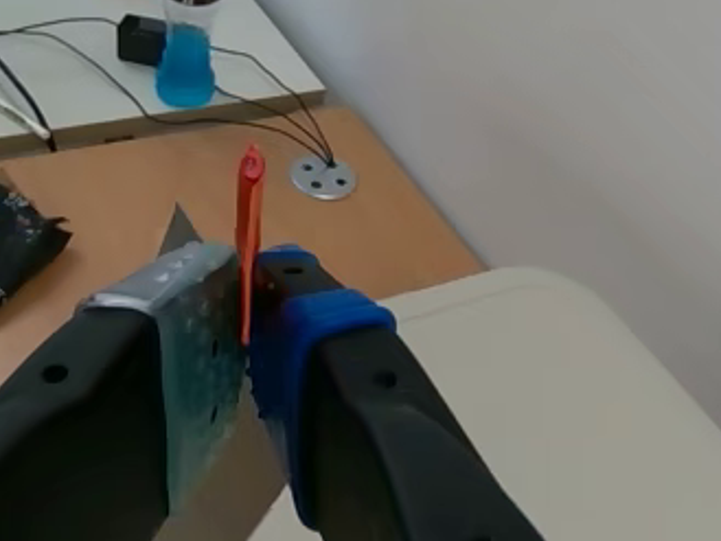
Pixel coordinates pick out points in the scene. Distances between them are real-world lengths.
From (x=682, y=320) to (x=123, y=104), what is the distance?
0.636 m

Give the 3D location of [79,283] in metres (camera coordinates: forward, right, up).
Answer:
(0.787, -0.260, -0.012)

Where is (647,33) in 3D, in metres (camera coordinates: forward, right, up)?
(0.663, 0.220, 0.182)

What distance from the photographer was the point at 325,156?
0.992 metres

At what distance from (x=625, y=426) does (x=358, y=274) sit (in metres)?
0.401

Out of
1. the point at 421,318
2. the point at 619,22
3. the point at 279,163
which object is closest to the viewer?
the point at 421,318

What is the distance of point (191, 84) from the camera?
99.0 cm

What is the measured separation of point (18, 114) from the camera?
0.912 metres

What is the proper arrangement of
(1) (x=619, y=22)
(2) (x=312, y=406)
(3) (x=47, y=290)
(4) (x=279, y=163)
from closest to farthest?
(2) (x=312, y=406)
(1) (x=619, y=22)
(3) (x=47, y=290)
(4) (x=279, y=163)

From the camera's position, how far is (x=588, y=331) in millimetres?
561

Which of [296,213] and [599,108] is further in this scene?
[296,213]

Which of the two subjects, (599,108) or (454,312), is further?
(599,108)

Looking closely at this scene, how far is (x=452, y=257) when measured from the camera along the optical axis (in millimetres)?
919

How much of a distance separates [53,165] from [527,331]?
567mm

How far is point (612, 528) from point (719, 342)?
275 millimetres

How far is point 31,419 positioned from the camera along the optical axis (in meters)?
0.079

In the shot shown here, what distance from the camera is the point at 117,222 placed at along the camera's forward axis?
33.51 inches

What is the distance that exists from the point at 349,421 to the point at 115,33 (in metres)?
1.068

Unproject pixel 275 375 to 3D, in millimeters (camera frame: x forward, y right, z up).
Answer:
(113, -11, -14)

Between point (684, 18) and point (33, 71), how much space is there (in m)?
0.707

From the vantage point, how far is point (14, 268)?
2.480ft

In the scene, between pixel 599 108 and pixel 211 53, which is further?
pixel 211 53

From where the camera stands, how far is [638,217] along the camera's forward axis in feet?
2.356
